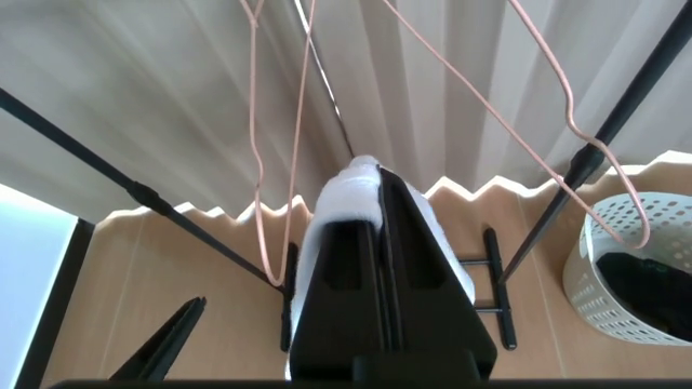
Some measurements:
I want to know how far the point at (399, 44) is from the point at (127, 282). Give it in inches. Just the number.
60.7
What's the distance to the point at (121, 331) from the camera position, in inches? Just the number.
57.3
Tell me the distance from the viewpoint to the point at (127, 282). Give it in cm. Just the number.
156.2
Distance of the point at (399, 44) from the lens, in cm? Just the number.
77.3
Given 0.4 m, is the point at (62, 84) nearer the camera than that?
No.
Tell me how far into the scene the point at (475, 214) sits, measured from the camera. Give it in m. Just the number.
1.332
